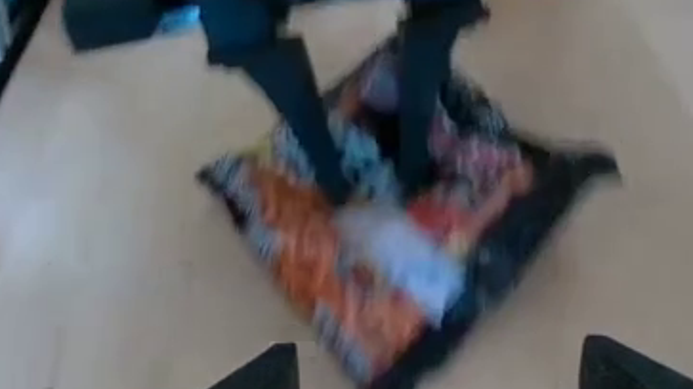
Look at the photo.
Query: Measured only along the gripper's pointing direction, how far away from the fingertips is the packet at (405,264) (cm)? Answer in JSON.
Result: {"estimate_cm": 11.6}
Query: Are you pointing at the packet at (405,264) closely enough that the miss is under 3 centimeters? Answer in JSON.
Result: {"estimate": true}
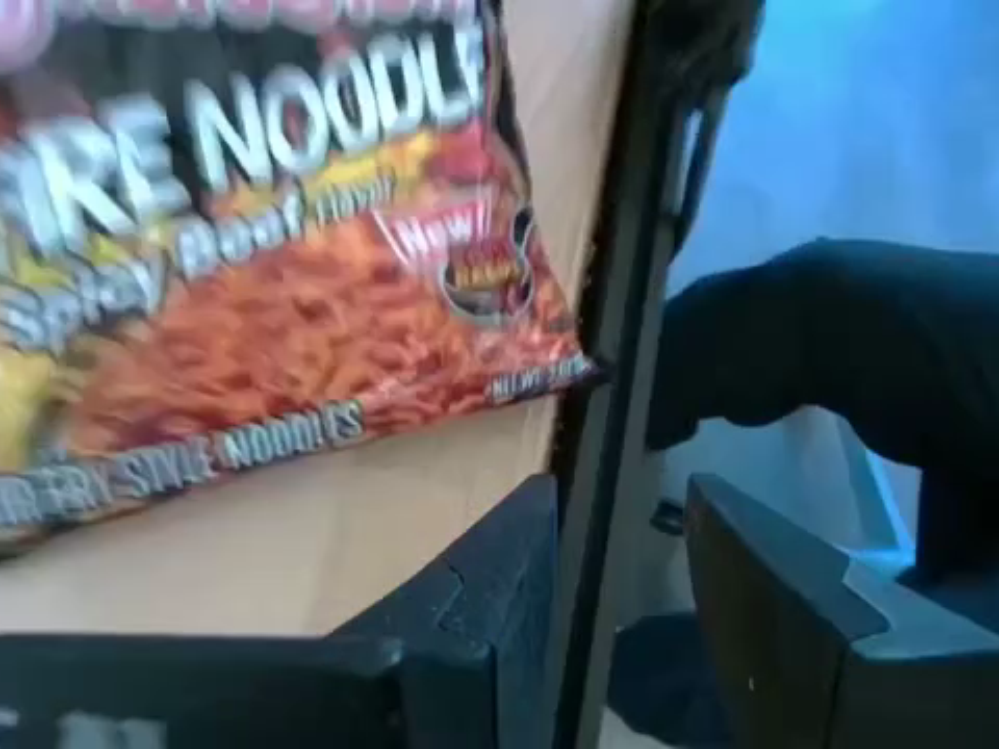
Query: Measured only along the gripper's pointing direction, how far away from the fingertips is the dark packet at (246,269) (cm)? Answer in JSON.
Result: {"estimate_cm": 3.7}
